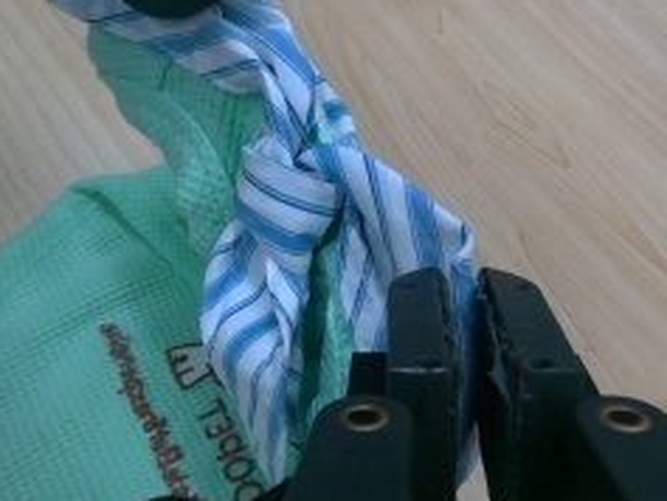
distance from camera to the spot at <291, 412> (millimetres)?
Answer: Roughly 100 mm.
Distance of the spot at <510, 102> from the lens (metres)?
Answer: Roughly 0.302 m.
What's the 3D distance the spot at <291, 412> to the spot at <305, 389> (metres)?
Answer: Roughly 0.004 m.
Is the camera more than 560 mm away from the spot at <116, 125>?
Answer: No.
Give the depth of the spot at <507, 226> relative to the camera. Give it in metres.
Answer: Roughly 0.261 m.
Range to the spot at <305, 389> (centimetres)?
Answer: Roughly 10.2 cm.
